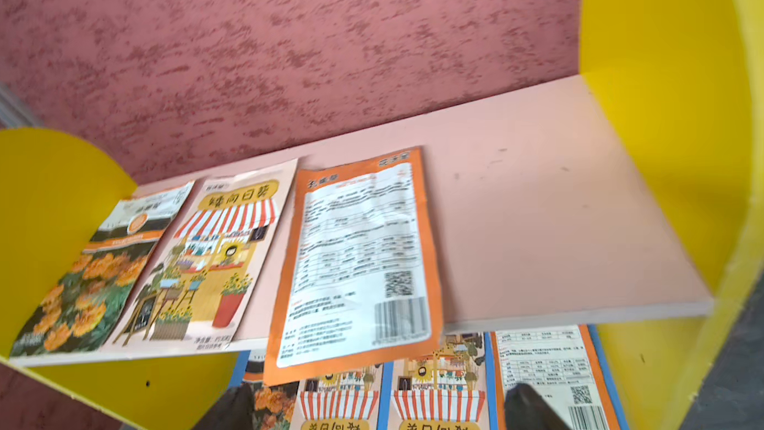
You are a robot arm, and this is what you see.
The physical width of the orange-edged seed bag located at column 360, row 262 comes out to 0.11m.
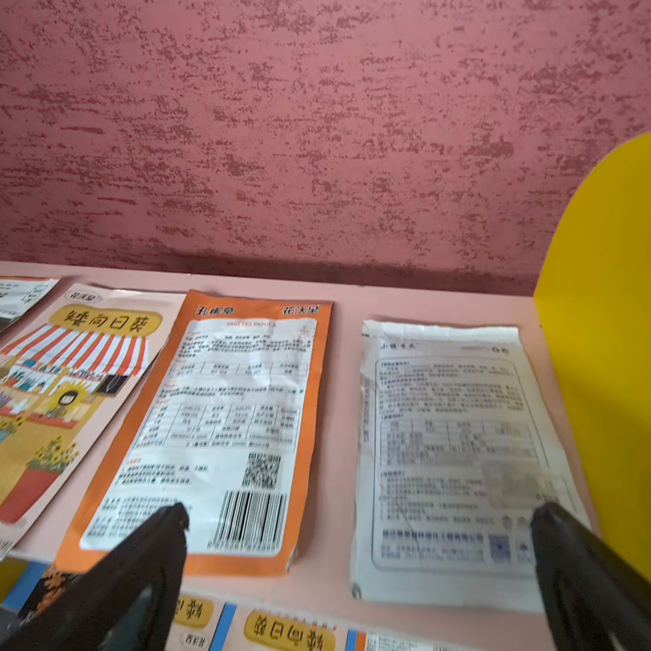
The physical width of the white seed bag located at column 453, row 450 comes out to 0.11m.
